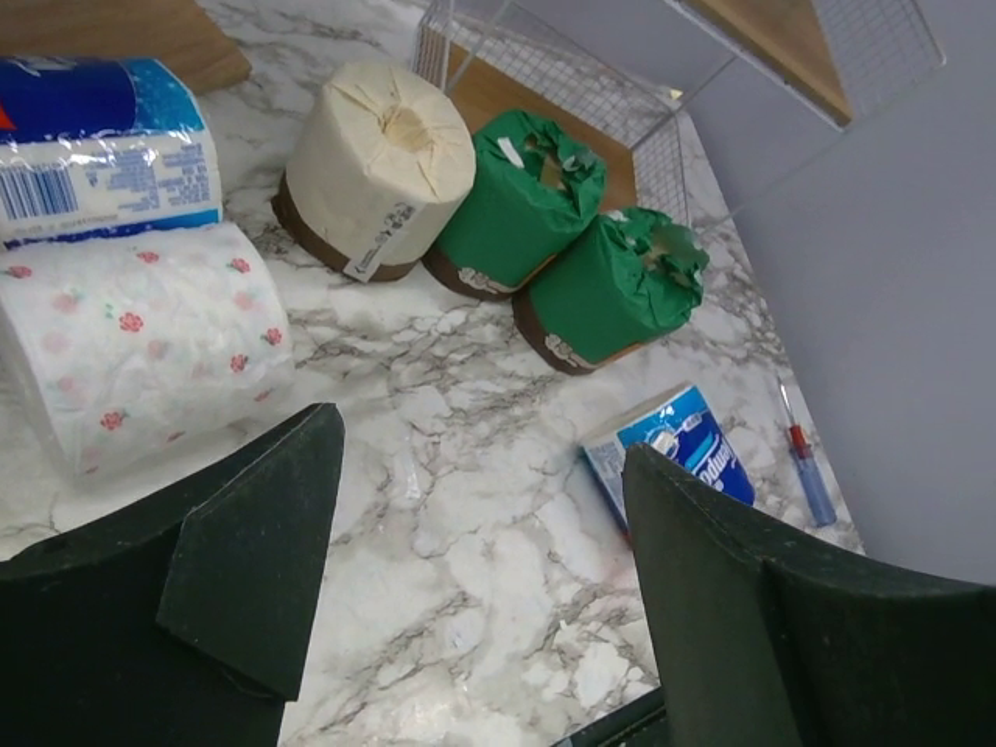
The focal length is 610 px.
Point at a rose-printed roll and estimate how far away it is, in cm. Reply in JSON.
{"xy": [143, 341], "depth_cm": 27.7}
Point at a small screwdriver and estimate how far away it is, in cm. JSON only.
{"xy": [814, 489], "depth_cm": 71.8}
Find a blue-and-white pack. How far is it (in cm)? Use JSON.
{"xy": [105, 140], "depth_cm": 29.9}
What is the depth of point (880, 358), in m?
0.75
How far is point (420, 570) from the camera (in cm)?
42.3
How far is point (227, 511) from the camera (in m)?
0.10
